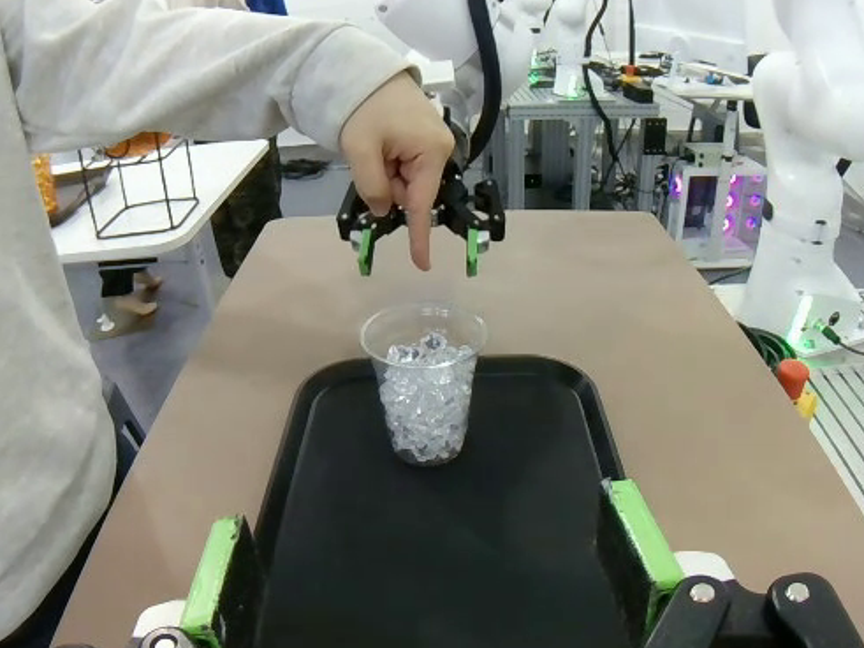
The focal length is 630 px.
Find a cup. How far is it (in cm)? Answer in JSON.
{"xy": [421, 346], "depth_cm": 48.0}
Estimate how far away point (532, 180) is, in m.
3.07
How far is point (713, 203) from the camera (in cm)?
258.6
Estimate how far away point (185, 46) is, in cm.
42.7
